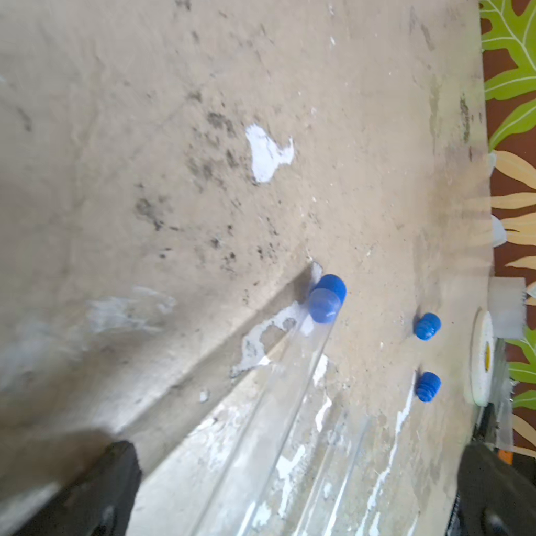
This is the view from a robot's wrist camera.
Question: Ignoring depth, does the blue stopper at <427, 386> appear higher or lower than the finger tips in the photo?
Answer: Higher

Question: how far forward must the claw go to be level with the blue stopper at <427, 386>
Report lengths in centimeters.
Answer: 15.0

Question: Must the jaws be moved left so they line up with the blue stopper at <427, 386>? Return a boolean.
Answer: False

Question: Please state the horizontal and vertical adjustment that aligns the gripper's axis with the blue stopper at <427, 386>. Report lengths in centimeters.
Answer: right by 10.5, down by 12.2

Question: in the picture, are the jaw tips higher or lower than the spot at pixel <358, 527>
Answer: Higher

